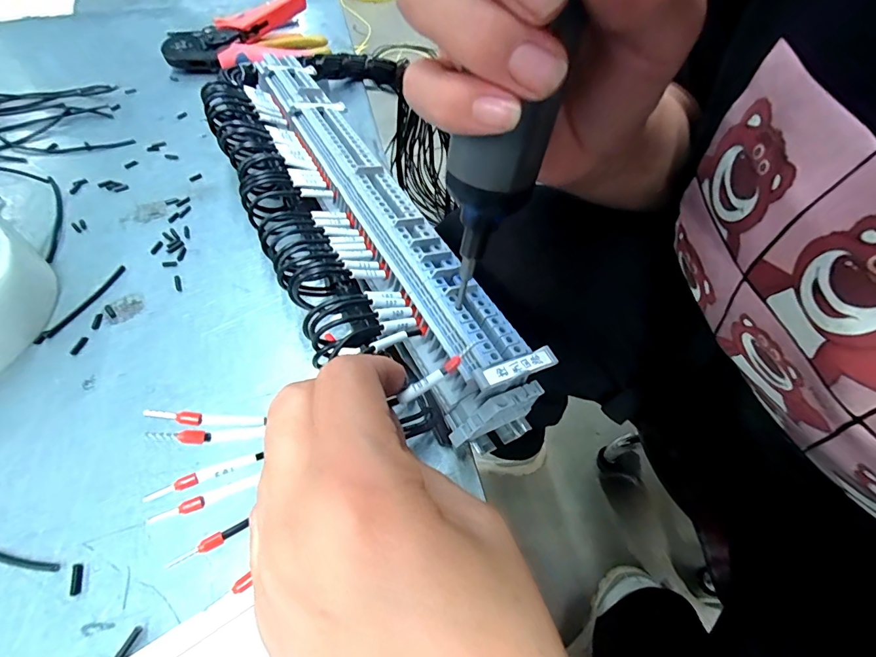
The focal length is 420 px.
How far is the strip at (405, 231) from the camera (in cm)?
28.6
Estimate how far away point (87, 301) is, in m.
0.268
